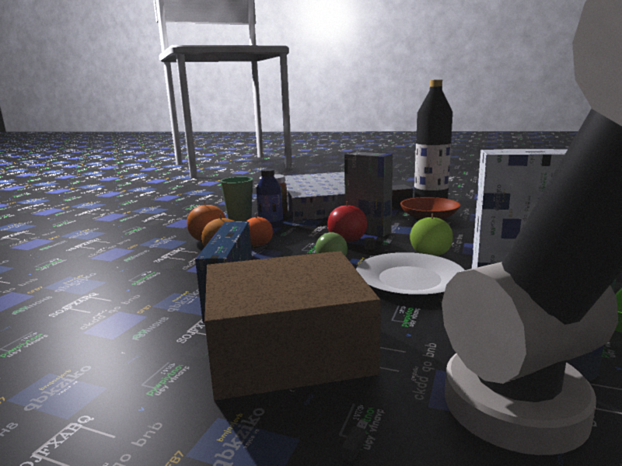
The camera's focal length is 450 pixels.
Q: From this vantage point, how far off is the bowl @ [430, 205], in inches?
A: 44.1 inches
Q: At what distance from the camera does the spot at pixel [319, 225] appear, in inches?
A: 40.9 inches
Q: Check if the ball @ [331, 244] is closer to camera than the box @ [289, 324].
A: nope
Q: Find the depth of the spot at pixel [621, 290]. Give it in inches.
A: 24.1 inches
Q: Give me the depth of the spot at pixel [389, 144]. Give it in inches.
A: 98.3 inches
